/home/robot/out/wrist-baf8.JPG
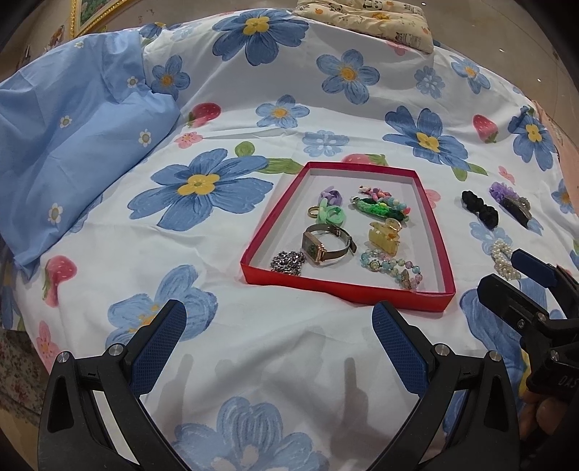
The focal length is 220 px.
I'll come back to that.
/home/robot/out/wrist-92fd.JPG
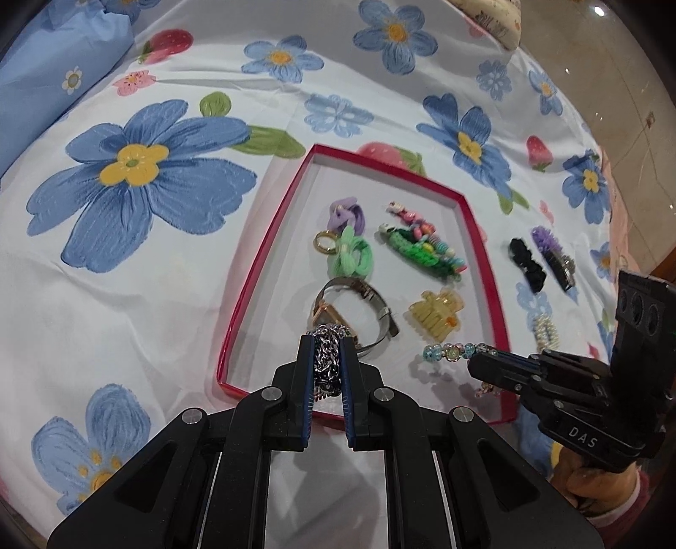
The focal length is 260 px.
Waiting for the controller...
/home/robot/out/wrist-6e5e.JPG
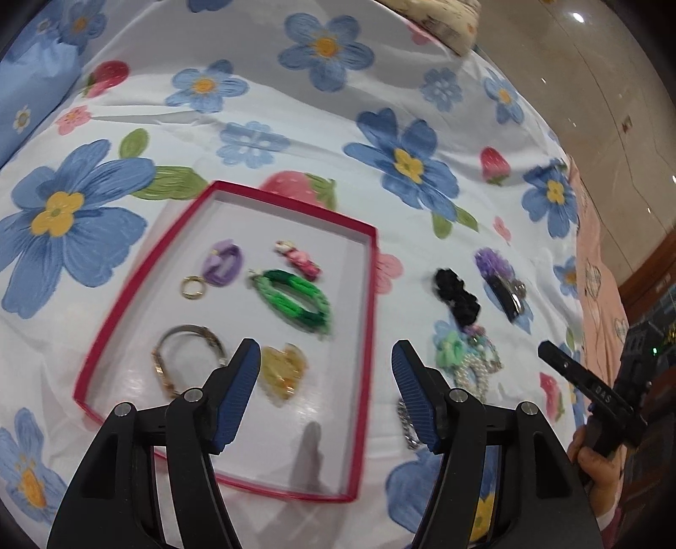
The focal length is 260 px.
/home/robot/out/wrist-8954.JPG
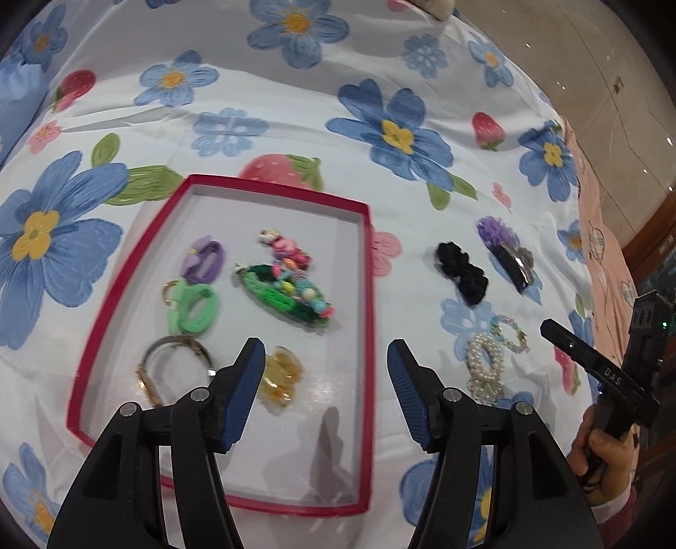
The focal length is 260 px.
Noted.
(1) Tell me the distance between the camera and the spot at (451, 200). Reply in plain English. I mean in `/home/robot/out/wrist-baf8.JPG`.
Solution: The spot at (451, 200) is at a depth of 31.6 centimetres.
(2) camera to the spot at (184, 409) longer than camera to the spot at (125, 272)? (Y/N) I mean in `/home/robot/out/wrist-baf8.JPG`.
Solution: N
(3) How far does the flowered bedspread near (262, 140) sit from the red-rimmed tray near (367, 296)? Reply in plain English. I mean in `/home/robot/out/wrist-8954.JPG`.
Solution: Straight-line distance, the red-rimmed tray near (367, 296) to the flowered bedspread near (262, 140): 27.4 centimetres.
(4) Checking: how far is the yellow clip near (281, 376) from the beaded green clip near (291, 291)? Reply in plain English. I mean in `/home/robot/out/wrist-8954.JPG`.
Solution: The direct distance between the yellow clip near (281, 376) and the beaded green clip near (291, 291) works out to 7.4 centimetres.
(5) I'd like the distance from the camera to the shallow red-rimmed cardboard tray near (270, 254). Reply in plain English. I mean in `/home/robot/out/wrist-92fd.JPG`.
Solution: Looking through the camera, the shallow red-rimmed cardboard tray near (270, 254) is about 20.5 centimetres away.
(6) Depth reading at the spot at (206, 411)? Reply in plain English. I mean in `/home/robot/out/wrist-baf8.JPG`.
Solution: The distance between the lens and the spot at (206, 411) is 11.0 centimetres.
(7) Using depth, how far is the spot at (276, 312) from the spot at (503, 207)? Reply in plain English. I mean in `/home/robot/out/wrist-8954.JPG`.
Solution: The distance of the spot at (276, 312) from the spot at (503, 207) is about 57.7 centimetres.
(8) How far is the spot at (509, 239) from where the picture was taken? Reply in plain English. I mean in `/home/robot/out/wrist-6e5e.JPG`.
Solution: The picture puts the spot at (509, 239) at a depth of 56.3 centimetres.
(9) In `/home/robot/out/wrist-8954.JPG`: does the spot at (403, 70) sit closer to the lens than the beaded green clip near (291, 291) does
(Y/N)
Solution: N
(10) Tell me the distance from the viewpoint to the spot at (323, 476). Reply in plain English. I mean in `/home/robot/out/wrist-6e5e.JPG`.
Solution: Relative to the camera, the spot at (323, 476) sits at a depth of 15.7 centimetres.
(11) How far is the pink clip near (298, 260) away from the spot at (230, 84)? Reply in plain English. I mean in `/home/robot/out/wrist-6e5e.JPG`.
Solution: The segment joining the pink clip near (298, 260) and the spot at (230, 84) has a length of 36.6 centimetres.
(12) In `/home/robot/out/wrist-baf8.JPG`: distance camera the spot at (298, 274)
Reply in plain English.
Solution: The camera sees the spot at (298, 274) at a depth of 23.6 centimetres.
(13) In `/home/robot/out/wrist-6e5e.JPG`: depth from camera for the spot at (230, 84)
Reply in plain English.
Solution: The distance between the lens and the spot at (230, 84) is 35.0 centimetres.
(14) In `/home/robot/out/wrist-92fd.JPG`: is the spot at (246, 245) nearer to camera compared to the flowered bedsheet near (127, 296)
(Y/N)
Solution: N
